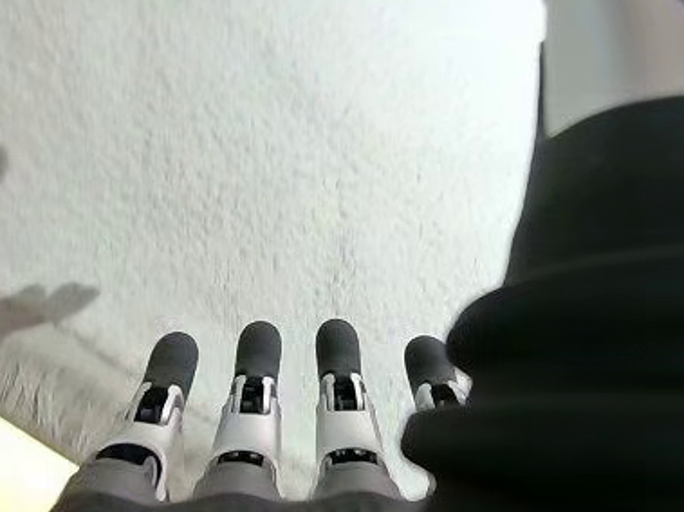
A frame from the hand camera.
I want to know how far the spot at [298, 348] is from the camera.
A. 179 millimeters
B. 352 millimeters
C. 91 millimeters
B
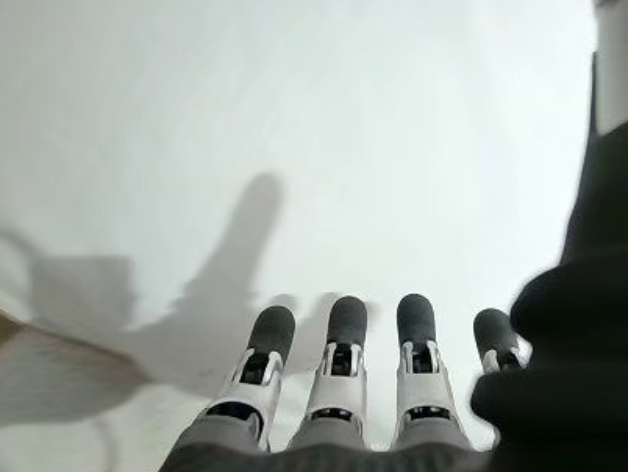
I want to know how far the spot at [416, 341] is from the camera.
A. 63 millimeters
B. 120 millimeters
B
